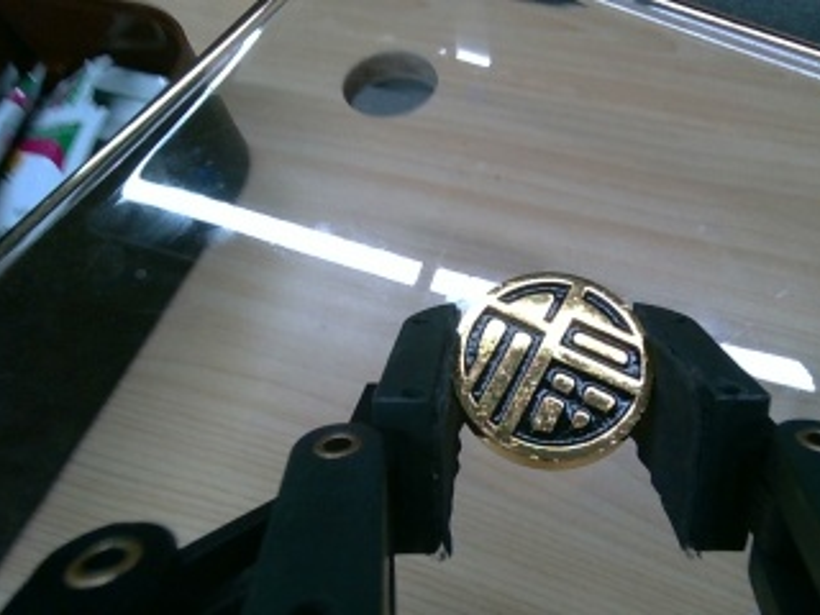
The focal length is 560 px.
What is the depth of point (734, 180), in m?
0.259
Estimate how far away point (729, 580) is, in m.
0.182
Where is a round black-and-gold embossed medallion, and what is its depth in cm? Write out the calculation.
Location: (552, 357)
Edges: (553, 275), (553, 467)
Size in pixels = 467 - 275 = 192 px
Real size ≈ 3.1 cm
Depth = focal length · real size / size in pixels = 560 · 3.1 / 192 = 9.0 cm
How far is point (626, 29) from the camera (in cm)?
31.1
